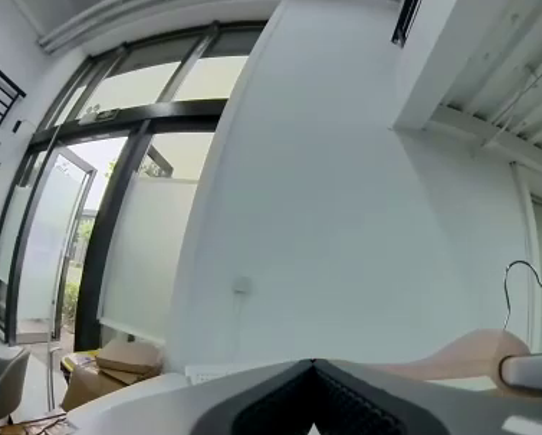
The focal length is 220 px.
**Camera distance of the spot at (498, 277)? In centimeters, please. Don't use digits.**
Ninety centimetres

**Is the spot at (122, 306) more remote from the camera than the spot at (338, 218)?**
Yes

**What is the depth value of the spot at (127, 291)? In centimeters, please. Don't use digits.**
One hundred fifty-eight centimetres

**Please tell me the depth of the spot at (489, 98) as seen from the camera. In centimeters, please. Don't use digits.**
One hundred ten centimetres

